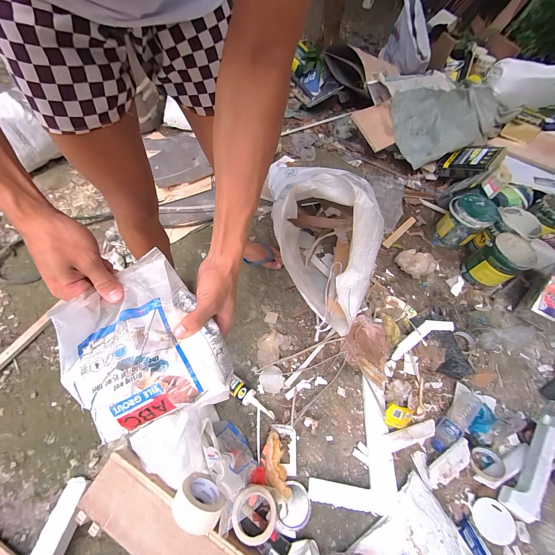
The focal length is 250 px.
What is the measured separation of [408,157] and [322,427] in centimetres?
147.1

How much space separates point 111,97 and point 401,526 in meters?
1.116

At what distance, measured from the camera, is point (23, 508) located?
0.682 meters

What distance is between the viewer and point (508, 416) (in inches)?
33.86

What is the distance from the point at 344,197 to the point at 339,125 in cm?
150.9

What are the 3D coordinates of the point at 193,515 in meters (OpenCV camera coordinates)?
(-0.193, 0.546, 0.569)

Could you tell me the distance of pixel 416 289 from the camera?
114.6cm

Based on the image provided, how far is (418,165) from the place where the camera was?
57.80 inches

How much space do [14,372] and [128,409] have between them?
96.5 cm

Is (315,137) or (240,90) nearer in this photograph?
(240,90)

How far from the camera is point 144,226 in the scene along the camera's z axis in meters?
0.567

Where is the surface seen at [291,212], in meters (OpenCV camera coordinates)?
(0.032, -0.147, 0.576)

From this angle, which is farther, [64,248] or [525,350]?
[525,350]

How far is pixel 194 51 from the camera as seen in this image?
0.412m

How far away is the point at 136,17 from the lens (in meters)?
0.348

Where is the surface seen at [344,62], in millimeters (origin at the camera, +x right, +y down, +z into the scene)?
(476, -1519, 1794)

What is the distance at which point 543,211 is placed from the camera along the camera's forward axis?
1.314 metres

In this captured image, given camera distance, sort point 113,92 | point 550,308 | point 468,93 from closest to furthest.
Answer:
point 113,92, point 550,308, point 468,93

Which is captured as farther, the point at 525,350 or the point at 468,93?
the point at 468,93

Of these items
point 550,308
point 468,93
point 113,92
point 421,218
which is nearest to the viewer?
point 113,92

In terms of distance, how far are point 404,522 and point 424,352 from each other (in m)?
0.521

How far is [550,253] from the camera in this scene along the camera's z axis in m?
1.215

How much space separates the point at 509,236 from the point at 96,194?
82.84 inches
